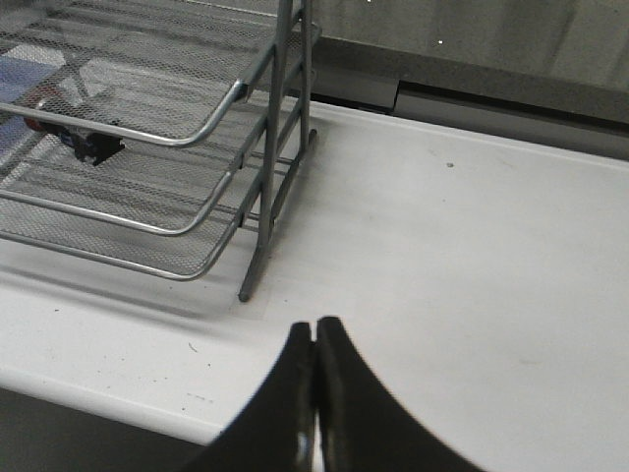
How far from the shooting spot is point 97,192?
50.5 cm

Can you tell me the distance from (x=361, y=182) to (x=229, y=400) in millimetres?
295

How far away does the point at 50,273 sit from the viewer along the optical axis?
0.428m

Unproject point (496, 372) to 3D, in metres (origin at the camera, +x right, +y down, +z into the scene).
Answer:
(0.149, 0.119, 0.393)

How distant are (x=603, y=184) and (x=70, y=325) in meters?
0.601

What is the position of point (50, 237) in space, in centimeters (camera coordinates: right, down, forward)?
(-24.2, 1.2, 45.3)

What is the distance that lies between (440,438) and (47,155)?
477 millimetres

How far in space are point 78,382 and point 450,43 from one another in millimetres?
566

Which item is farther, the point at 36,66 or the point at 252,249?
the point at 252,249

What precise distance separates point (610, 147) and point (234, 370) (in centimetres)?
56.0

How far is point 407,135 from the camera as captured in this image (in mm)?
639

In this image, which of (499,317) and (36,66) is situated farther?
(499,317)

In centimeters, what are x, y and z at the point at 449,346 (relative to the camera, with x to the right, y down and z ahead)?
(11.6, 10.2, 40.7)

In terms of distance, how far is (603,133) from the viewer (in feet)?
2.046

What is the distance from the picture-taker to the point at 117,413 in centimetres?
34.8

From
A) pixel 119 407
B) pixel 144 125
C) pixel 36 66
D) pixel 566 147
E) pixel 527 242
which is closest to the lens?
pixel 144 125

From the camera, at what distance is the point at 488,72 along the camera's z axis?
1.951ft

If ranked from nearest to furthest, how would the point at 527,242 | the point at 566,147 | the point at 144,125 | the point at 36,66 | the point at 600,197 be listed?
the point at 144,125, the point at 36,66, the point at 527,242, the point at 600,197, the point at 566,147

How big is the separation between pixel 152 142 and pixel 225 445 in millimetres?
272

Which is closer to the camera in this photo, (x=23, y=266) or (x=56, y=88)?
(x=56, y=88)

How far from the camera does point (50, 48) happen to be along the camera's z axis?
40.5cm

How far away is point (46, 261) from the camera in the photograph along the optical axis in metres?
0.438

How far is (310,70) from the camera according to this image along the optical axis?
0.482 m
